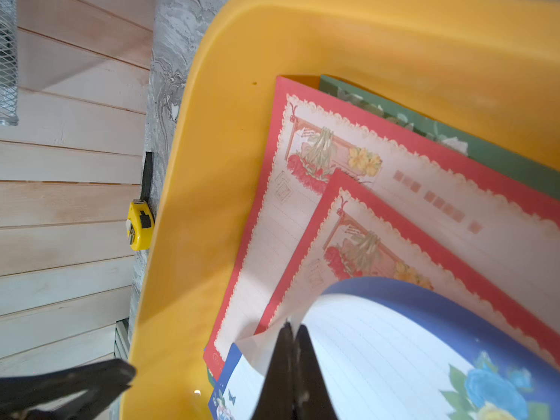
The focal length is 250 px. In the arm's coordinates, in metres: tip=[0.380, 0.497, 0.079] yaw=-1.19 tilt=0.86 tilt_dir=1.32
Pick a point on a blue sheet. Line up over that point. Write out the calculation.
Blue sheet: pixel (377, 357)
Where the gripper would land: (365, 300)
Gap right in the picture: about 0.009 m
Gap up in the picture: about -0.022 m
Picture right, in the arm's axes = (cos(yaw), sin(yaw)) = (cos(-1.19), sin(-1.19)) = (0.372, -0.928)
Picture up, in the arm's axes = (-sin(yaw), cos(yaw)) = (0.928, 0.372)
Move = gap right * picture right + gap up * picture up = 0.009 * (0.372, -0.928) + (-0.022) * (0.928, 0.372) = (-0.017, -0.017) m
New position = tip + move = (0.380, 0.497) + (-0.017, -0.017) = (0.363, 0.480) m
Distance to move = sqrt((-0.017)^2 + (-0.017)^2) = 0.024 m
Lined up before the move (within 0.02 m)? 0.024 >= 0.02, so no
